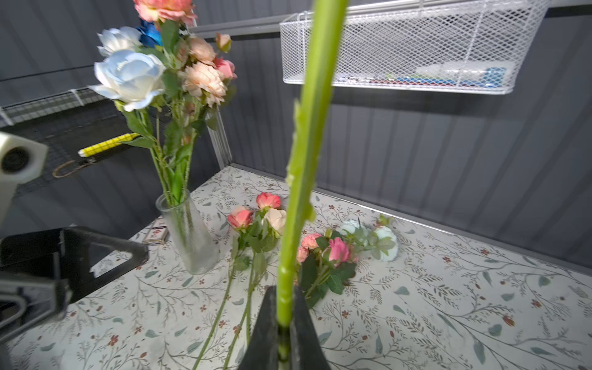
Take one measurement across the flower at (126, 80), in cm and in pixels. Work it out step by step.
Actual size: about 6.6 cm
Opposite edges: (115, 99), (143, 54)
Size in pixels = sqrt((143 - 115)^2 + (99 - 54)^2) = 53 px
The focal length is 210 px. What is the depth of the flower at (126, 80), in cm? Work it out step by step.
Depth = focal length * actual size / size in pixels = 210 * 6.6 / 53 = 26.2 cm
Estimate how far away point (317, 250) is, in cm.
48.6
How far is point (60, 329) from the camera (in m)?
0.447
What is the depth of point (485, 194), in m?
0.484
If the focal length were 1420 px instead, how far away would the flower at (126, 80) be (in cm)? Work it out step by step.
Depth = focal length * actual size / size in pixels = 1420 * 6.6 / 53 = 176.8 cm
